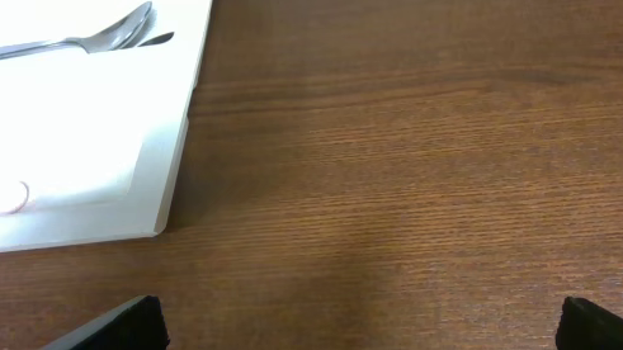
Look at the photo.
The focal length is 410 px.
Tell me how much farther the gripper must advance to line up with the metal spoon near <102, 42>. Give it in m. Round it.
0.24 meters more.
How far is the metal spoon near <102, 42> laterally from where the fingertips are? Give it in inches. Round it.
7 inches left, roughly.
